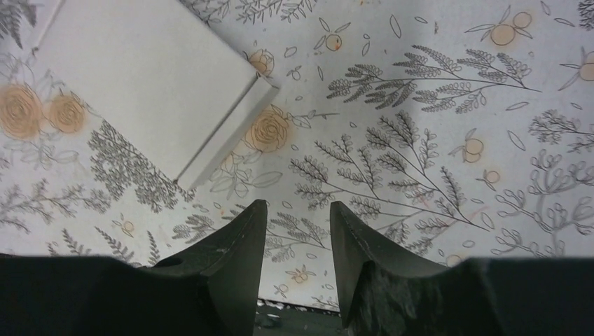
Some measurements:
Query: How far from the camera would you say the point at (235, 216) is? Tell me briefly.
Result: I'd estimate 0.20 m.
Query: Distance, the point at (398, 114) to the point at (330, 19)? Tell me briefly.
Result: Around 0.07 m, point to point.
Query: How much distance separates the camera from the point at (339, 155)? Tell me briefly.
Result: The camera is 0.18 m from the point at (339, 155).
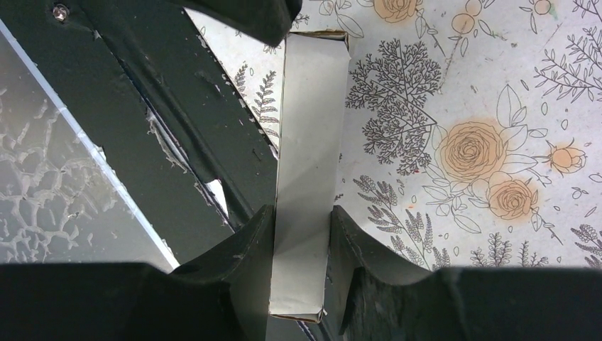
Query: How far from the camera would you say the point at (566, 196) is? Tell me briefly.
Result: I'd estimate 0.19 m.
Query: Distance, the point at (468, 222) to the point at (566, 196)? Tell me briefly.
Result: Around 0.06 m, point to point.
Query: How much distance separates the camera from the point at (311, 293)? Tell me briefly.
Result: The camera is 0.15 m from the point at (311, 293).
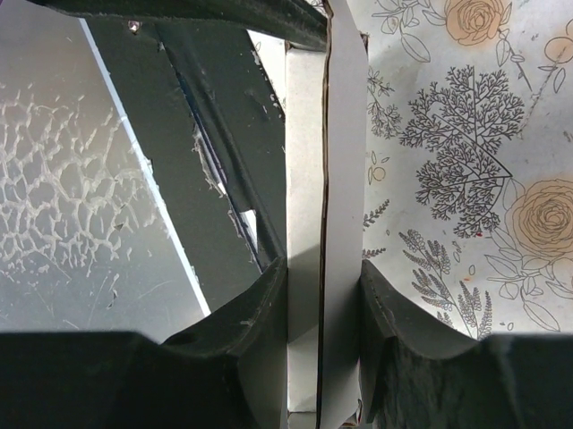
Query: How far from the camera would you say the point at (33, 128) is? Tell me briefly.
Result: I'd estimate 0.38 m.
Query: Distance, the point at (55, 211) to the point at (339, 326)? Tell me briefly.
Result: Around 0.35 m, point to point.
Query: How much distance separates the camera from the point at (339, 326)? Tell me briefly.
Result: The camera is 0.12 m from the point at (339, 326).
